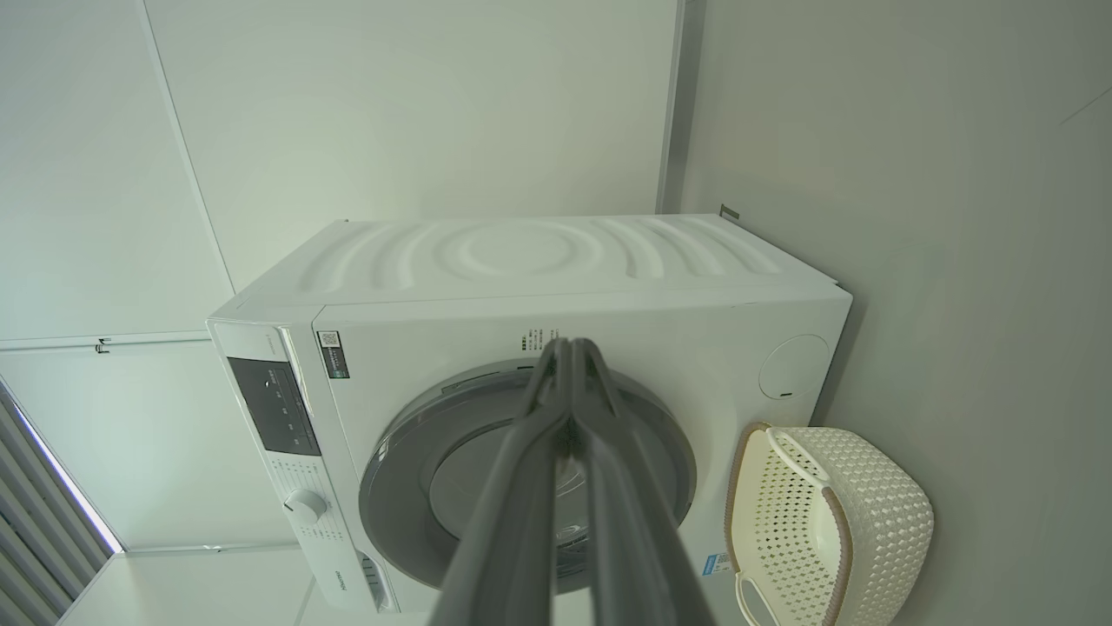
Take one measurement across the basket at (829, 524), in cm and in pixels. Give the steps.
Actual size ≈ 29.1 cm
Opposite edges: (725, 524), (932, 524)
Apparent size = 932 - 725 = 207 px
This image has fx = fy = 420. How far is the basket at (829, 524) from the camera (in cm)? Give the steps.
Depth = focal length × actual size / apparent size = 420 × 29.1 / 207 = 59.0 cm
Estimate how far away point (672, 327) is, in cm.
54.8
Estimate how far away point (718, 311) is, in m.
0.55
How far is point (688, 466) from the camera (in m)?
0.63
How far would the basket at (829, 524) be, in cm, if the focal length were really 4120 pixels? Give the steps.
Depth = focal length × actual size / apparent size = 4120 × 29.1 / 207 = 579.2 cm
